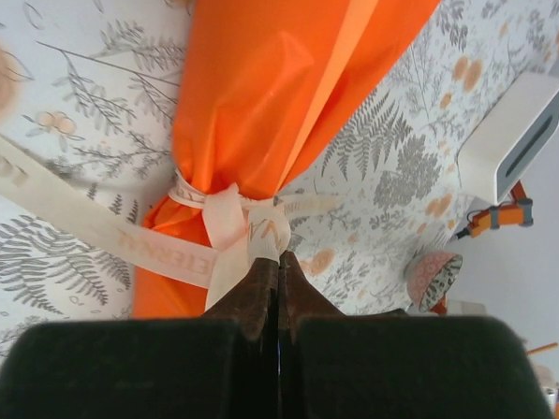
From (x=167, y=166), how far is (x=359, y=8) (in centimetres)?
15.7

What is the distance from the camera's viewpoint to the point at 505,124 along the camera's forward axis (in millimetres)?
524

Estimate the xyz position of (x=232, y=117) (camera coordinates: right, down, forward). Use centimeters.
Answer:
(-2.6, -5.2, 20.7)

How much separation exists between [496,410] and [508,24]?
1.863 feet

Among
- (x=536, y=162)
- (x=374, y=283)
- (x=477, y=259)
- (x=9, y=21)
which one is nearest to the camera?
(x=9, y=21)

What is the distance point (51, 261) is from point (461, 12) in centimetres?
44.3

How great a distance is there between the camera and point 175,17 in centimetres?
21.1

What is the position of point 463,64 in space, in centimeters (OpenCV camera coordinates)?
(21.8, -17.3, 43.5)

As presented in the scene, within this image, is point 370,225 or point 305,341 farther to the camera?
point 370,225

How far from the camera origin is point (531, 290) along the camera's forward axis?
2.210ft

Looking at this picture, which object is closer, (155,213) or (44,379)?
(44,379)

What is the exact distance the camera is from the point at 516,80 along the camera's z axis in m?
0.549

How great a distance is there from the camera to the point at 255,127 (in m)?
0.216

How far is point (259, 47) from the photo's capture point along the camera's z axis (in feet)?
0.622

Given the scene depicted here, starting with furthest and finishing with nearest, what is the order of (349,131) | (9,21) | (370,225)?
(370,225), (349,131), (9,21)

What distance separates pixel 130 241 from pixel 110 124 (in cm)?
7.5

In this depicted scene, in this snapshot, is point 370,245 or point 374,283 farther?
point 374,283

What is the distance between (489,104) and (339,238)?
0.315 meters

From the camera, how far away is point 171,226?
0.239 meters

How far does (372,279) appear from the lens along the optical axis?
56.9 centimetres

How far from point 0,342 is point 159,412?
0.924 ft

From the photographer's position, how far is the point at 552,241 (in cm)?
65.9

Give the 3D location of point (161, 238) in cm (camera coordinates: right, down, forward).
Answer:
(-7.6, 1.8, 23.4)
